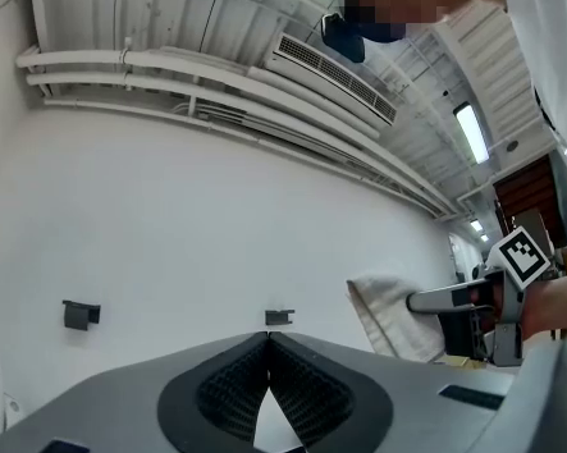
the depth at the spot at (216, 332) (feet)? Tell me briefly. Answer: Looks like 3.4 feet.
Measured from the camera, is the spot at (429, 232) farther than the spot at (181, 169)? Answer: yes
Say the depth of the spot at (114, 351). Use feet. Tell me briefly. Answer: It's 2.3 feet away.
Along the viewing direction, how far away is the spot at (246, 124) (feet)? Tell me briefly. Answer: Roughly 5.7 feet from the viewpoint.
